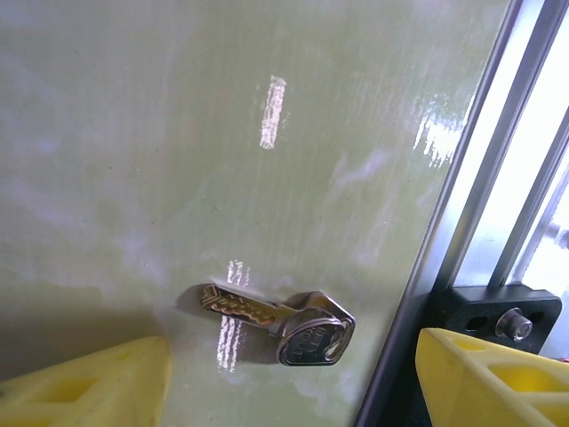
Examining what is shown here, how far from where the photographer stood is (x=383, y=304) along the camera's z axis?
12.1 cm

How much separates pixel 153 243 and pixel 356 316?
0.072 m

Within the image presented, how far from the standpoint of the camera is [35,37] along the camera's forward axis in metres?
0.061

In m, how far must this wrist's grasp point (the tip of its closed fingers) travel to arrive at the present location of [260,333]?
0.016

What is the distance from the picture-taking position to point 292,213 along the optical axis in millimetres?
94

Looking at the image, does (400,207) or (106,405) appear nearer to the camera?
(106,405)

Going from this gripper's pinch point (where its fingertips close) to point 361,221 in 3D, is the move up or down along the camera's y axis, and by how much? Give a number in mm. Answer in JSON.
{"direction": "up", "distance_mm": 34}

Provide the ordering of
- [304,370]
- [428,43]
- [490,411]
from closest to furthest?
1. [490,411]
2. [428,43]
3. [304,370]

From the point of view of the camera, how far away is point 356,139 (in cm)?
9.3

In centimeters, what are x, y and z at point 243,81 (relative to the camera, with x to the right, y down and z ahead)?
(-1.0, -3.0, 7.7)

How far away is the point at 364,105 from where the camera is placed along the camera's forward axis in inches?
3.53

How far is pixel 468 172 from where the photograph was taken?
0.112 meters

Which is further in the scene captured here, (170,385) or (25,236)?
(170,385)

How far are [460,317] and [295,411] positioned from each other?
7.1cm

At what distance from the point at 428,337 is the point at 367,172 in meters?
0.046

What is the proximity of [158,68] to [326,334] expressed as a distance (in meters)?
0.085

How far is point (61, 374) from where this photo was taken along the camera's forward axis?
0.236 ft

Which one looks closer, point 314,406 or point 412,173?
point 412,173

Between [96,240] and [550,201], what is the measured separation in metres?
0.157

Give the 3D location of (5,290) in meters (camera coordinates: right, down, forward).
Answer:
(-0.062, 0.017, 0.075)

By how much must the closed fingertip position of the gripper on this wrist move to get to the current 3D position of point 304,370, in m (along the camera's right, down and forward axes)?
(0.004, 0.017, 0.026)

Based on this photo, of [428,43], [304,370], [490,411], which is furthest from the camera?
[304,370]

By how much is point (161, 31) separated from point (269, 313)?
7.5cm

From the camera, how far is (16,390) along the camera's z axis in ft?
0.215

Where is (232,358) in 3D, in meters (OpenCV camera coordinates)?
(-0.017, 0.044, 0.106)

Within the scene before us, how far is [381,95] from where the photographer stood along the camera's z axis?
91mm

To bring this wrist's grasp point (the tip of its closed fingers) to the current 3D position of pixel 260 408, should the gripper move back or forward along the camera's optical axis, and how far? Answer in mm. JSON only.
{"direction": "forward", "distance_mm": 26}
